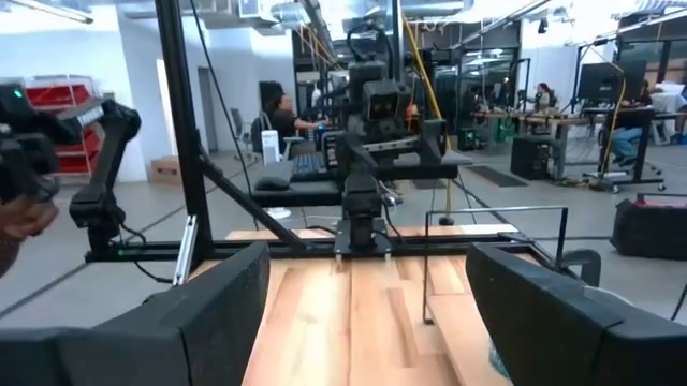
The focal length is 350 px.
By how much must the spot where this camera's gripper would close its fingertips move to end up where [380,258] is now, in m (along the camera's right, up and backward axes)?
(0.075, -0.119, -0.647)

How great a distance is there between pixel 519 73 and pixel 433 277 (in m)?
5.236

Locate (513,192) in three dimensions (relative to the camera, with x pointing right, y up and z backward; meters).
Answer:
(1.965, 0.036, -3.955)

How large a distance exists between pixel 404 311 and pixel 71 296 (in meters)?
2.604

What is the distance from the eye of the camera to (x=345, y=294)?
0.628 m

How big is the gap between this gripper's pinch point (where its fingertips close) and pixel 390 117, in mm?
420

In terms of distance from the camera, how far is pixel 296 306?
596mm

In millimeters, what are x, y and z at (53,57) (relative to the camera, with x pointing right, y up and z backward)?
(-3639, 1749, -4360)

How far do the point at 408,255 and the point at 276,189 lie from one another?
518 millimetres

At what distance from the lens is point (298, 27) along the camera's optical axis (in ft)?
16.419

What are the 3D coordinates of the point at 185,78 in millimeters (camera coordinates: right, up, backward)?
(-311, 233, -691)

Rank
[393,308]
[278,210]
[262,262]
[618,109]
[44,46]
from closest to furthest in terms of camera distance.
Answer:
[262,262], [393,308], [278,210], [618,109], [44,46]

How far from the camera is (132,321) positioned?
0.198 feet

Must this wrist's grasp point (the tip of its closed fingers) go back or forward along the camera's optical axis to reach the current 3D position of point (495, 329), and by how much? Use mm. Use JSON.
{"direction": "back", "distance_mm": 18}

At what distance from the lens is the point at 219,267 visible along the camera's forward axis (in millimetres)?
85

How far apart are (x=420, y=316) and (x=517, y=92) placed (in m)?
5.288

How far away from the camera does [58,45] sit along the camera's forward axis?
4.332m

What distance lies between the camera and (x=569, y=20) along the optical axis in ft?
15.489

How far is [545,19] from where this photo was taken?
477.1cm

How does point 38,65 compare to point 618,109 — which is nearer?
point 618,109

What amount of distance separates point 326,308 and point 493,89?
5233 millimetres

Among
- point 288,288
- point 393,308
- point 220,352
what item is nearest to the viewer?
point 220,352

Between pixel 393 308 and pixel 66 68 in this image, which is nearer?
pixel 393 308

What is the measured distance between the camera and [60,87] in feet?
14.190

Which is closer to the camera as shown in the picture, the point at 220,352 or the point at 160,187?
the point at 220,352

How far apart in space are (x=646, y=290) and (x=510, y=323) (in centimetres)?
268.2

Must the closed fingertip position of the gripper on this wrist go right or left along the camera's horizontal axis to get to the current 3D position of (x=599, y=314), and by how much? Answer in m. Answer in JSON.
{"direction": "right", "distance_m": 0.036}
